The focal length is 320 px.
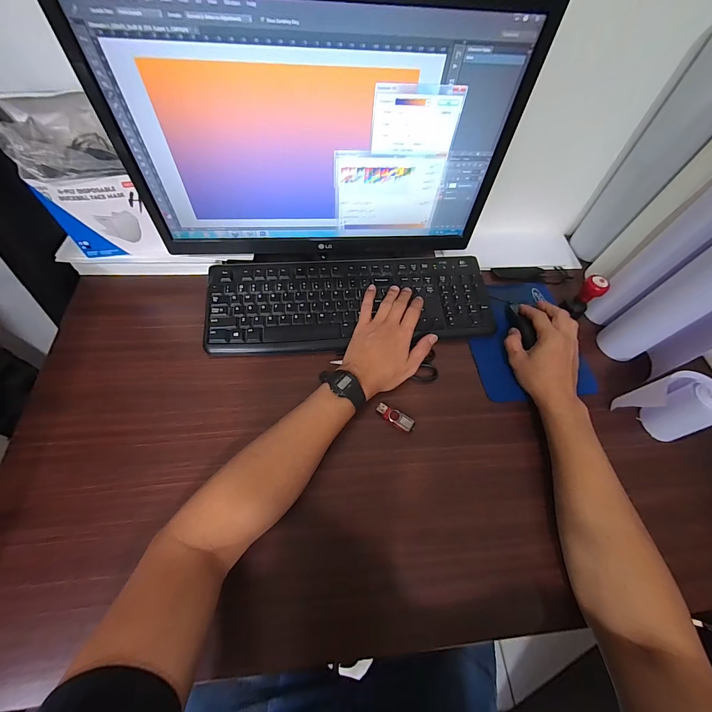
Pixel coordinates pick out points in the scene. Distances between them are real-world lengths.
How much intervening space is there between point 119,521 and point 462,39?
61.0cm

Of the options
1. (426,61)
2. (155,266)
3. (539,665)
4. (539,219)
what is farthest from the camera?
(539,665)

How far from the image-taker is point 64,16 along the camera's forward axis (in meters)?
0.262

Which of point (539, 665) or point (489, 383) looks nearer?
point (489, 383)

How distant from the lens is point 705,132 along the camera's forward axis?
0.413 metres

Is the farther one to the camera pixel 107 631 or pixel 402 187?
pixel 402 187

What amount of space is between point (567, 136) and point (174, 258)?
0.694 meters

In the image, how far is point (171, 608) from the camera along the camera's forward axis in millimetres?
244

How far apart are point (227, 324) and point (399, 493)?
32.9 centimetres

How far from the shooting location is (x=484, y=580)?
14.21 inches

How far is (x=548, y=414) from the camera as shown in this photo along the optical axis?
1.377 ft

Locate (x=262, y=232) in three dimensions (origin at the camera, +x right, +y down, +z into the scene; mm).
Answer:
(-129, -171, 446)

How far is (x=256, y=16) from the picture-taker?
10.74 inches

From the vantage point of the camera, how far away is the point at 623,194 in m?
0.525

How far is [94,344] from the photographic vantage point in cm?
46.3

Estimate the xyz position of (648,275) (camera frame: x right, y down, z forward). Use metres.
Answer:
(0.420, -0.115, 0.463)

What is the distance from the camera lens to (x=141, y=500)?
1.241ft

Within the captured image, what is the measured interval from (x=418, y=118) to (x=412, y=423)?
35.6 centimetres

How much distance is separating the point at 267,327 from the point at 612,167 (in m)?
0.622

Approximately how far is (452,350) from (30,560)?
1.825 ft

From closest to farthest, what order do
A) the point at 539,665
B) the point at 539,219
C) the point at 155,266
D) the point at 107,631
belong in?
1. the point at 107,631
2. the point at 155,266
3. the point at 539,219
4. the point at 539,665

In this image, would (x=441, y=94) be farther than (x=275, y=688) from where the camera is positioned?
No

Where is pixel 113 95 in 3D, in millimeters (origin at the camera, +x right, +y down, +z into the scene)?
(-230, -247, 306)
